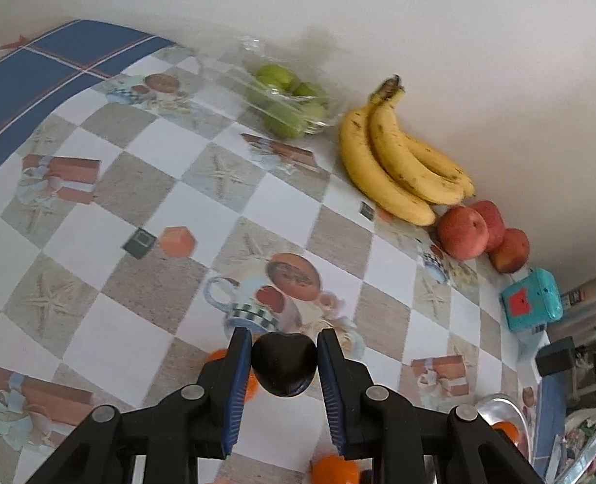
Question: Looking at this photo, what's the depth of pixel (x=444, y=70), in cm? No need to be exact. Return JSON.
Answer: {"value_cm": 33}

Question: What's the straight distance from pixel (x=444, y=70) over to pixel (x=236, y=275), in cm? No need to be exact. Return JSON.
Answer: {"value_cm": 38}

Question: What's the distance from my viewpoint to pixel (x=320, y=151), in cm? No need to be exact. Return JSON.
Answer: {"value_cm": 37}

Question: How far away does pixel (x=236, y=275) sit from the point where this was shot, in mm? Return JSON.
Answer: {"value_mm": 239}

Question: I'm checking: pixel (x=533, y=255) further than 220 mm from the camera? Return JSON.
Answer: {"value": true}

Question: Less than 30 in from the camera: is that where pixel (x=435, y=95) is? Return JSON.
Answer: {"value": true}

